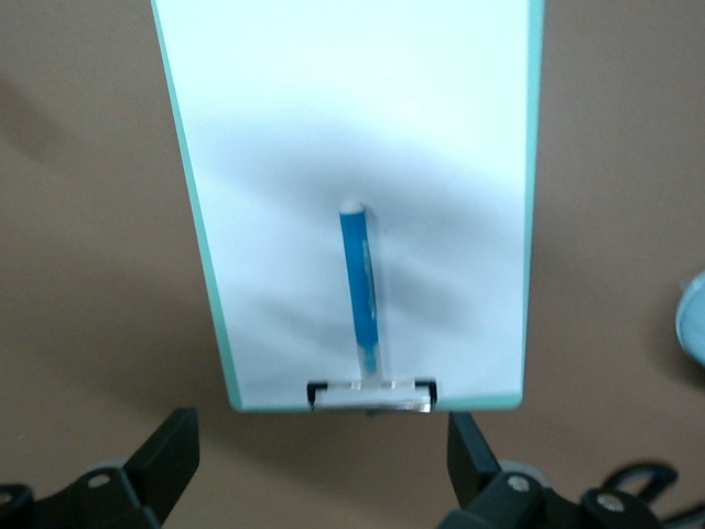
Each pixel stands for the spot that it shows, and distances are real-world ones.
distance the spot at (516,111) to the spot at (647,245)	4.8 inches
the spot at (194,353) vs the spot at (272,76) closest	The spot at (272,76)
range to the spot at (647,245)	10.6 inches
the spot at (194,353) ↔ the spot at (684,463) distance	14.9 inches
point-to-point distance the spot at (345,66)–the spot at (272,76)	1.7 inches
the spot at (684,463) depth (from camera)	12.5 inches
measured depth of the spot at (57,457)	14.6 inches
